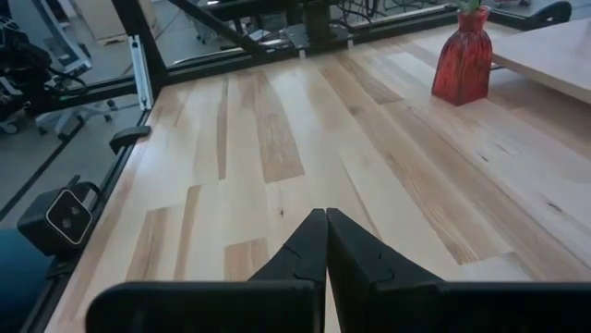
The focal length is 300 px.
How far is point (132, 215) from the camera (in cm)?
32.1
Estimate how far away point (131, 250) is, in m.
0.28
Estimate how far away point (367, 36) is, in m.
0.66
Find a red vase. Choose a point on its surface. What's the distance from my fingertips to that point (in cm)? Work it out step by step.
Where the fingertips would meet: pixel (325, 219), depth: about 10.9 cm
Red vase: pixel (460, 82), depth: about 37.9 cm
Ahead = object depth - fingertip depth = 37.9 - 10.9 = 27.0 cm
Right of the fingertips: about 19.8 cm
Down from the fingertips: about -12.7 cm
Total distance = sqrt(ahead^2 + right^2 + down^2) = sqrt(27.0^2 + 19.8^2 + (-12.7)^2) = 35.8 cm
